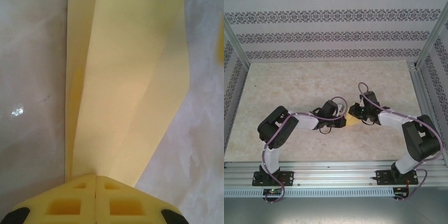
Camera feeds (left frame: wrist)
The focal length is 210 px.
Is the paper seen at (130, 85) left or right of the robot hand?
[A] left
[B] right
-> [B] right
